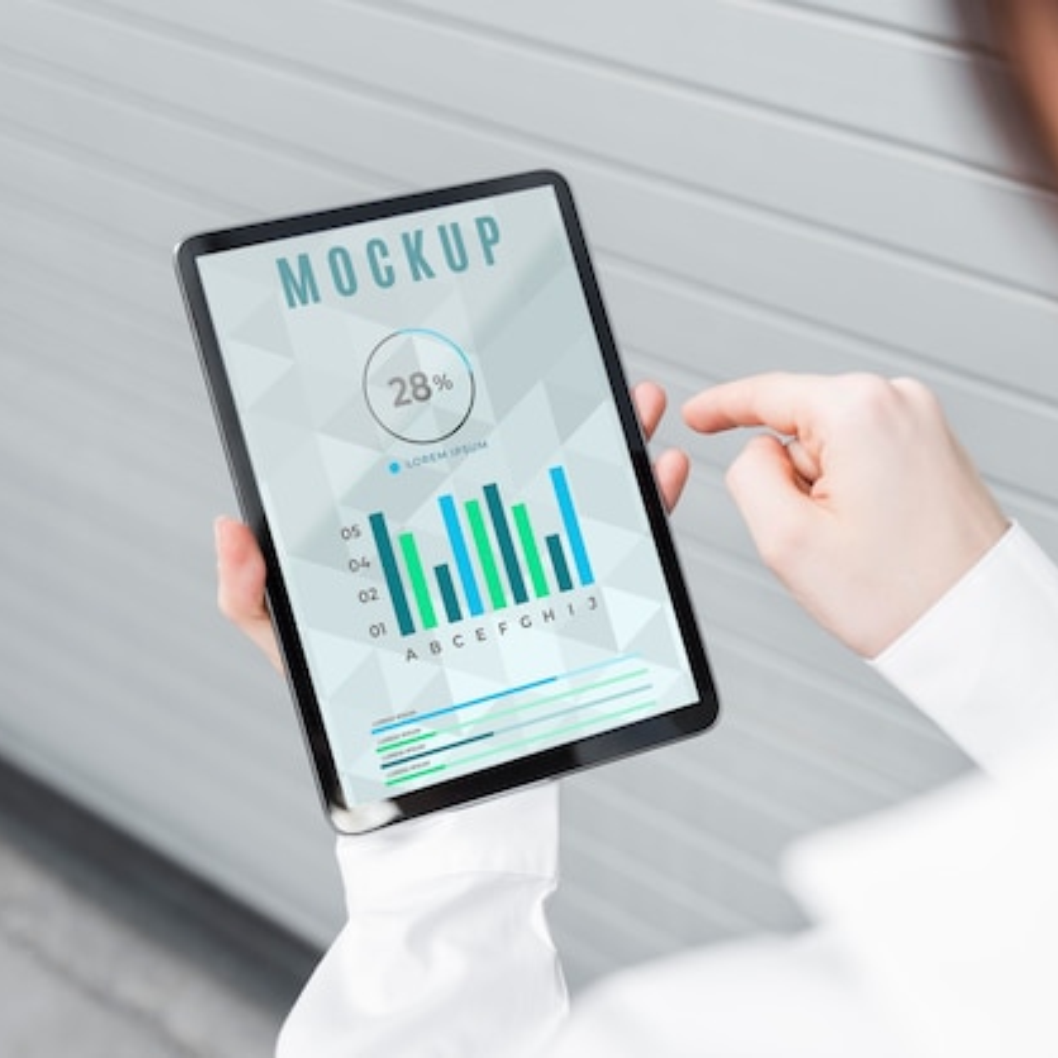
Prompt: What's the camera's distance to the surface at [884, 530]? No need to be exact. Answer in a sentence.
Response: Looking through the camera, the surface at [884, 530] is about 89 cm away.

Prompt: Check if the surface at [849, 583] is closer to camera than the surface at [894, 180].
Response: Yes

Prompt: Please tell me the depth of the tablet seen at [444, 492] as seen from the camera. No need to be exact. Answer in a sentence.
Response: The camera is separated from the tablet seen at [444, 492] by 99 cm.

Prompt: How far is the black tablet bezel seen at [277, 580] from where the picture was taken? No need to be exact. Answer in a sentence.
Response: The black tablet bezel seen at [277, 580] sits 99 cm from the camera.

Prompt: Is the surface at [904, 120] less than 200 cm from the camera?
Response: Yes

Prompt: What's the spatial distance between the tablet seen at [444, 492] and the black tablet bezel seen at [277, 580]? No need to be exact. Answer in a sentence.
Response: The straight-line distance between the tablet seen at [444, 492] and the black tablet bezel seen at [277, 580] is 7 cm.

